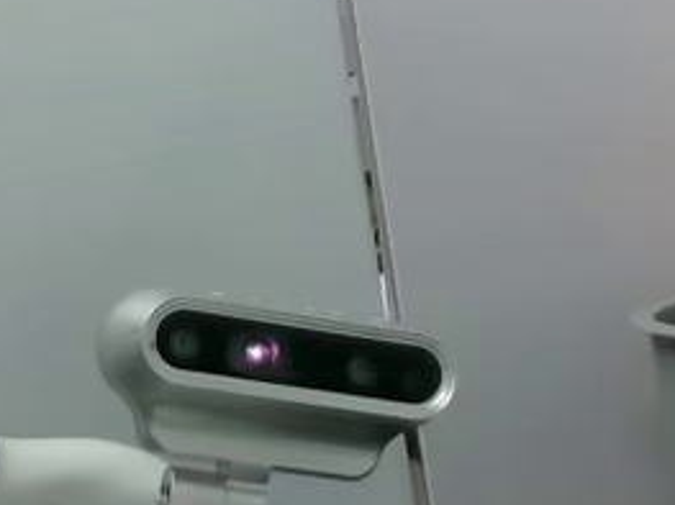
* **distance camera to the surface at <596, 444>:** 79.9 cm.
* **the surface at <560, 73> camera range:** 77.0 cm.
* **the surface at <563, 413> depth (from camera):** 79.6 cm.
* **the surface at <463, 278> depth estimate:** 78.2 cm.
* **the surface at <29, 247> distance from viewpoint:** 76.6 cm.
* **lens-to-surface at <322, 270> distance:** 77.6 cm.
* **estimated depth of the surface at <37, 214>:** 76.4 cm.
